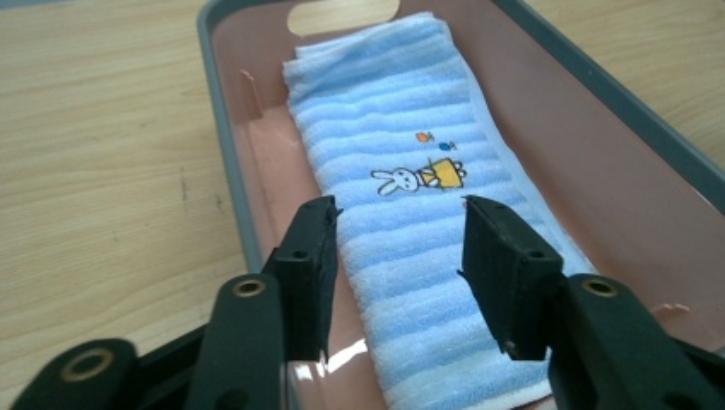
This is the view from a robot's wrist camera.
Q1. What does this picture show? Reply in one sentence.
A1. A black two-fingered gripper is over a folded light blue towel lying in a pinkish plastic bin.

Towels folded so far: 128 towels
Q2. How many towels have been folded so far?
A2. 128 towels

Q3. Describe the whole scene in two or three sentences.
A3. A pinkish plastic bin with a grey-green rim sits on a light wood-grain surface. Inside it lies a folded, ribbed blue towel decorated with a white rabbit in yellow clothing. Two black gripper fingers reach in from the bottom of the view.

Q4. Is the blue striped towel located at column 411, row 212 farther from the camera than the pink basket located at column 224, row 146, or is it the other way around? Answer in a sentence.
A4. My answer is the blue striped towel.

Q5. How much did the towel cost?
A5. The photo can't tell.

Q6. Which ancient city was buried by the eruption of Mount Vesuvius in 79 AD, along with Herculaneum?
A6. Pompeii was buried along with Herculaneum.

